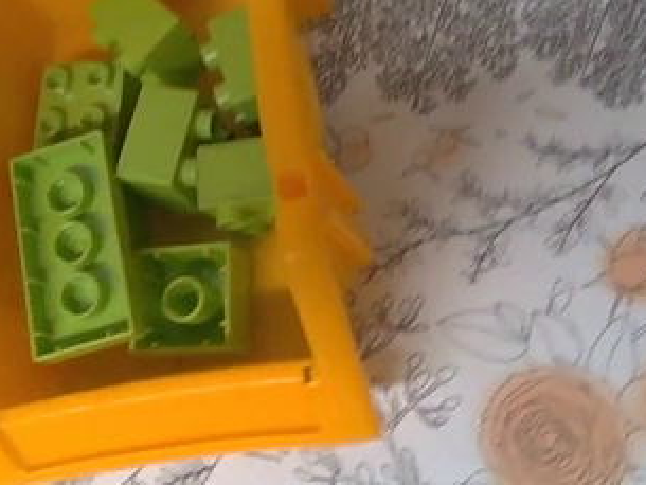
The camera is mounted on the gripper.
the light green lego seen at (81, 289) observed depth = 25 centimeters
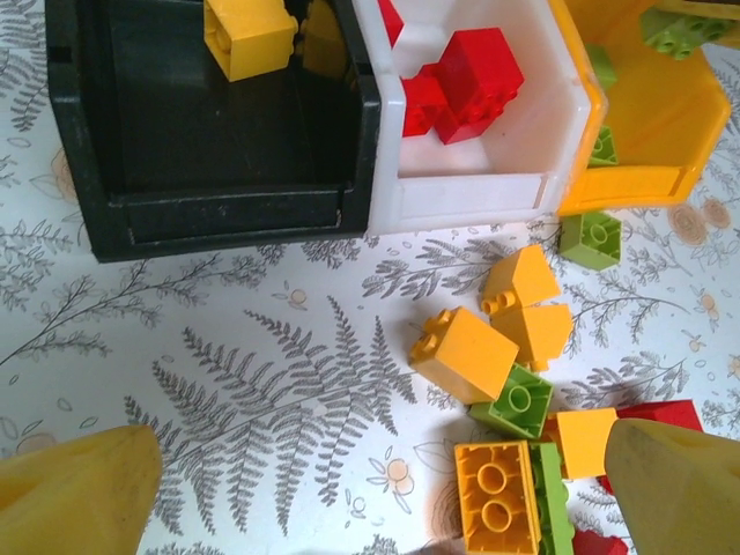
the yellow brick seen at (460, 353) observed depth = 22 centimeters
